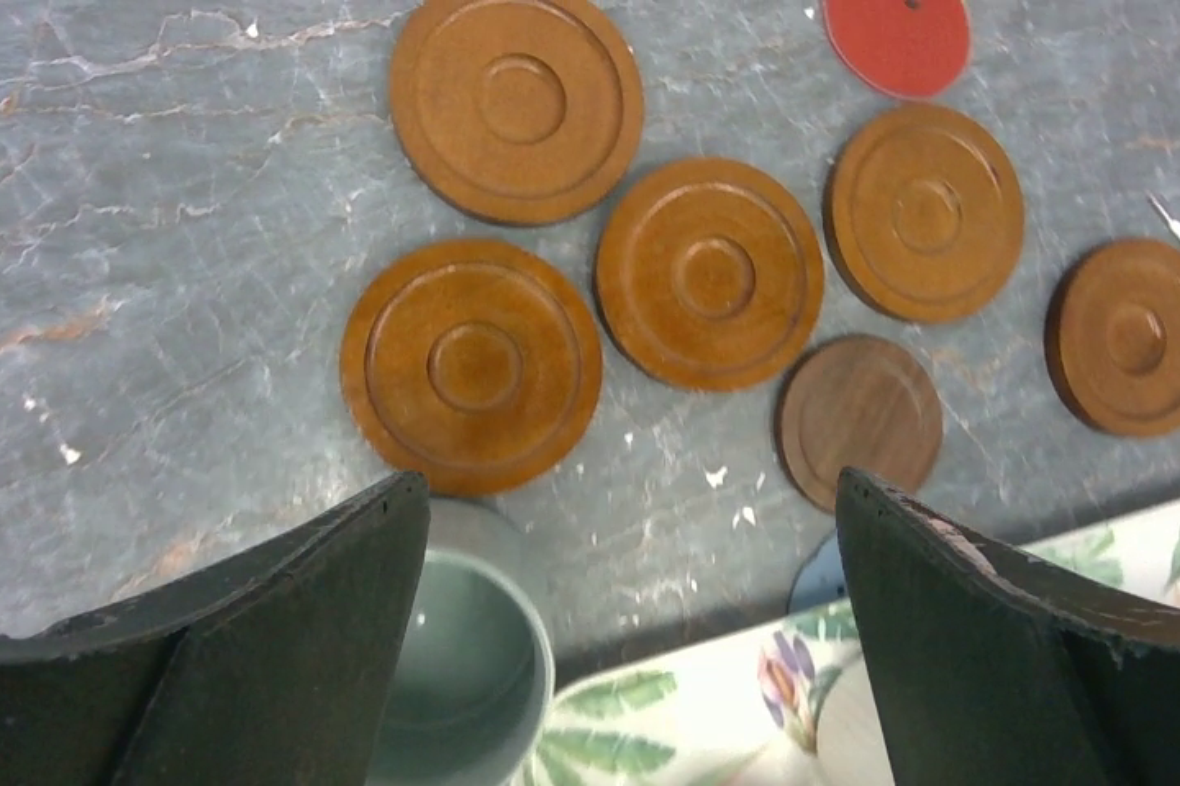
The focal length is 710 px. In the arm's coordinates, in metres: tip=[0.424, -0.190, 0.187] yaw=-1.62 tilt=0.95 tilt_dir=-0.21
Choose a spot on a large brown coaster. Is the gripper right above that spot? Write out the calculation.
Large brown coaster: at (517, 99)
Where the gripper would land: (549, 455)
Error right in the image ≈ -0.015 m
Error up in the image ≈ 0.156 m
Image right, in the arm's axes = (cos(yaw), sin(yaw)) = (cos(-1.62), sin(-1.62)) = (-0.049, -0.999)
Image up, in the arm's axes = (-sin(yaw), cos(yaw)) = (0.999, -0.049)
Move = error right × image right + error up × image up = -0.015 × (-0.049, -0.999) + 0.156 × (0.999, -0.049) = (0.157, 0.007) m
Target = tip + move = (0.424, -0.190) + (0.157, 0.007) = (0.581, -0.183) m
Length of the move = √(0.157² + 0.007²) = 0.157 m
Lined up (within 0.02 m)? 0.157 ≥ 0.02, so no
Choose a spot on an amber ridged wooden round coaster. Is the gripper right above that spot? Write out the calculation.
Amber ridged wooden round coaster: at (469, 344)
Where the gripper would land: (549, 455)
Error right in the image ≈ -0.034 m
Error up in the image ≈ 0.048 m
Image right, in the arm's axes = (cos(yaw), sin(yaw)) = (cos(-1.62), sin(-1.62)) = (-0.049, -0.999)
Image up, in the arm's axes = (-sin(yaw), cos(yaw)) = (0.999, -0.049)
Move = error right × image right + error up × image up = -0.034 × (-0.049, -0.999) + 0.048 × (0.999, -0.049) = (0.050, 0.032) m
Target = tip + move = (0.424, -0.190) + (0.050, 0.032) = (0.474, -0.158) m
Length of the move = √(0.050² + 0.032²) = 0.059 m
Lined up (within 0.02 m)? 0.059 ≥ 0.02, so no
